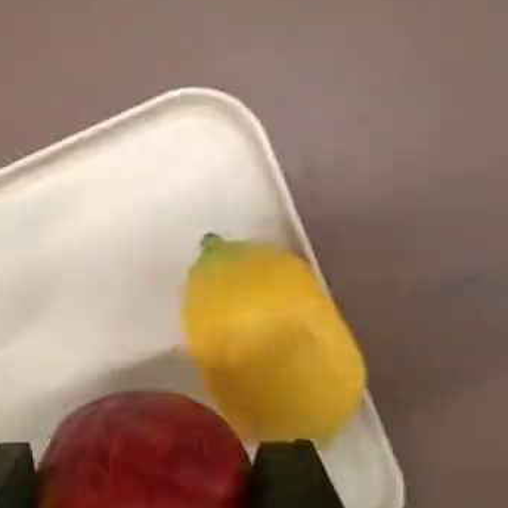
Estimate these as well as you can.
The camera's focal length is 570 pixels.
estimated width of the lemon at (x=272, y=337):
5.5 cm
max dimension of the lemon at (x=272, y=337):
9.0 cm
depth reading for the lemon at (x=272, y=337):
19.6 cm
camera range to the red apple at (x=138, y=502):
12.3 cm
